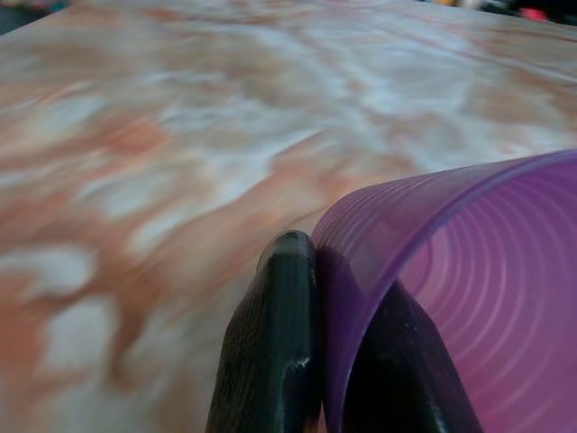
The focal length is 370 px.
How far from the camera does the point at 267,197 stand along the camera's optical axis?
0.652ft

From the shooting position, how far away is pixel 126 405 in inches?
4.44

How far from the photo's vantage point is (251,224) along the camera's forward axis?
7.11 inches

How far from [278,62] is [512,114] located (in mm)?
225

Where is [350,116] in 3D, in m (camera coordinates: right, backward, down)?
(0.044, -0.285, -0.078)

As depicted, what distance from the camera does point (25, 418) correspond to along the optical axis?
0.11 metres

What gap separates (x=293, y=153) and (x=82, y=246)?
0.430ft

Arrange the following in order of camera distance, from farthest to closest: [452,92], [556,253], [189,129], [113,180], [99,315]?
[452,92], [189,129], [113,180], [99,315], [556,253]

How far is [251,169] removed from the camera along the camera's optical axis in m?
0.21

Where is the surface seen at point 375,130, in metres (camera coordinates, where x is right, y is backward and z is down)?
(0.061, -0.274, -0.065)

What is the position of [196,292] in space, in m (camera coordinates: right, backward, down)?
(-0.039, -0.147, 0.031)

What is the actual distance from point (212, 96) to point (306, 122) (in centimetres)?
7.6

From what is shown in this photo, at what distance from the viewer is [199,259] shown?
0.16 m

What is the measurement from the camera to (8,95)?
0.24 m

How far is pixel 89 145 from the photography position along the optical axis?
212 millimetres

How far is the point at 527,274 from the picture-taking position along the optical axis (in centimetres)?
11.3

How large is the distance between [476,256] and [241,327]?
95mm

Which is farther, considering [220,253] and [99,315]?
[220,253]

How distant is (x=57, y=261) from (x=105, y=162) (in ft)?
0.24

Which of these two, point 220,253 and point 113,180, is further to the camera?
point 113,180

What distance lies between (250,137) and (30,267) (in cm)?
14.4

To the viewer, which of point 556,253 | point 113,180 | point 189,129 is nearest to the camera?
point 556,253
